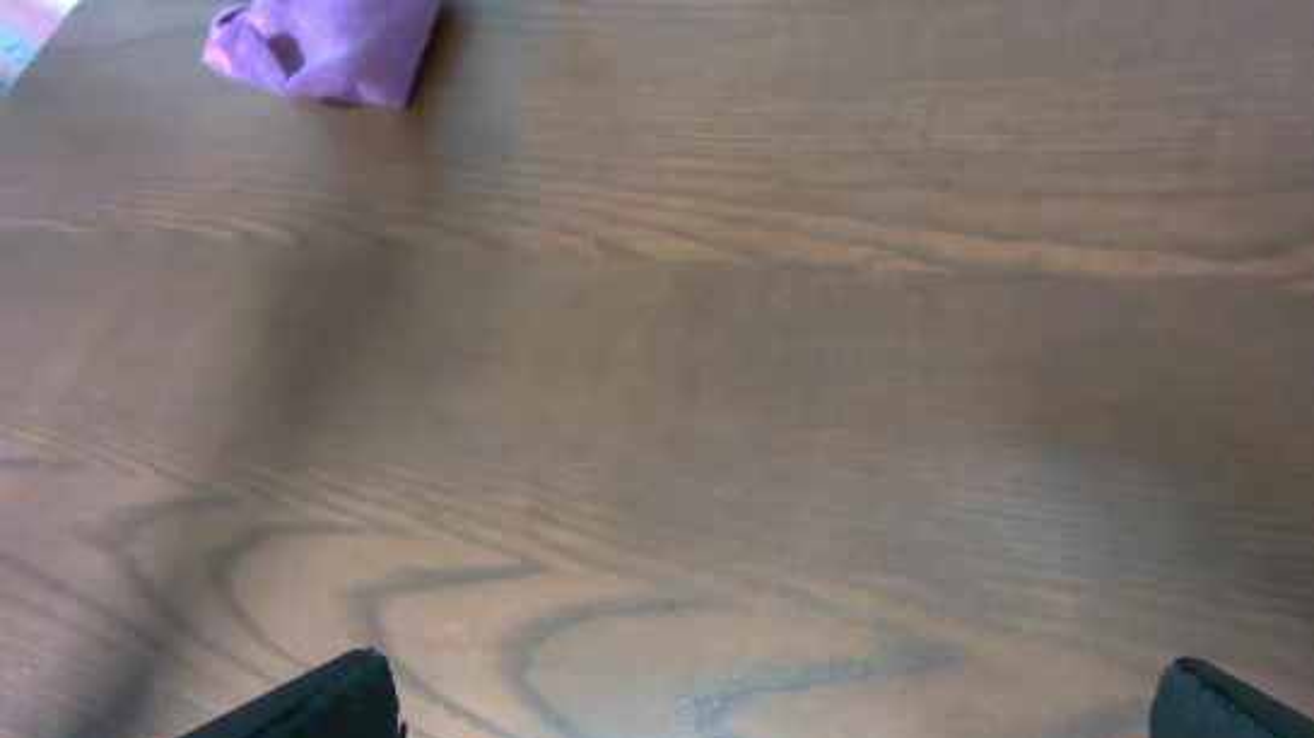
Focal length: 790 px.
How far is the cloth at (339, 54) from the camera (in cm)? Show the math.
Real span ≈ 15.4 cm
Edge pixels: (203, 54), (420, 54)
Span in the image = 420 - 203 = 217 px
Distance from the camera = focal length × real span / span in the image = 790 × 15.4 / 217 = 56.1 cm
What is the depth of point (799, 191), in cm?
42.8
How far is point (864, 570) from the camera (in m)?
0.33
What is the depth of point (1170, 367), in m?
0.33
